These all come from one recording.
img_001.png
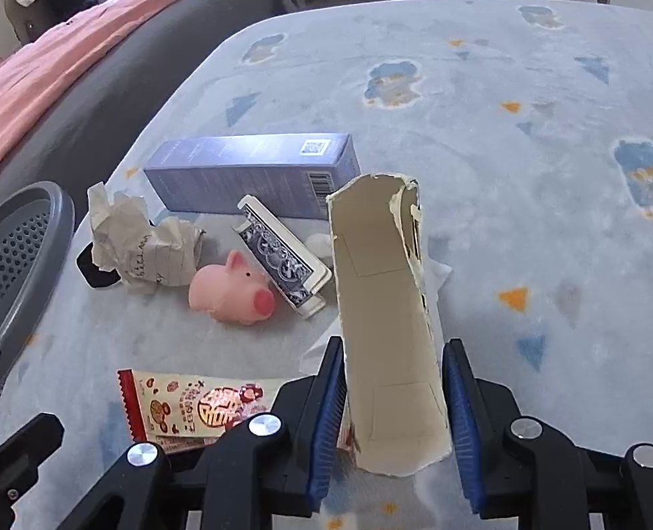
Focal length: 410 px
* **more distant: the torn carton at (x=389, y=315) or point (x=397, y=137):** point (x=397, y=137)
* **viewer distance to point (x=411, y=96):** 31.4 cm
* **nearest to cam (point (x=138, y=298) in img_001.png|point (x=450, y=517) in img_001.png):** point (x=450, y=517) in img_001.png
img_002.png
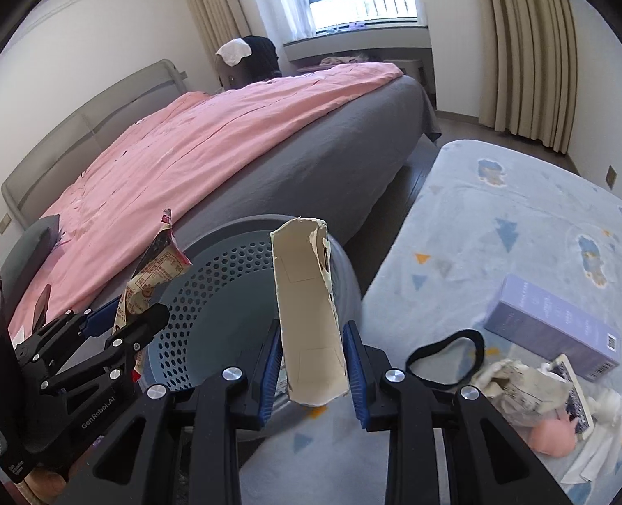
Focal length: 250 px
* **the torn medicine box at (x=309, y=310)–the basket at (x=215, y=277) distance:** 28.9 cm
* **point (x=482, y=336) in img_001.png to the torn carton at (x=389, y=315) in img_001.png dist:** 9.6 cm
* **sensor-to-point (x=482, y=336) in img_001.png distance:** 18.1 cm
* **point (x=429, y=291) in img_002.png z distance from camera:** 21.3 cm
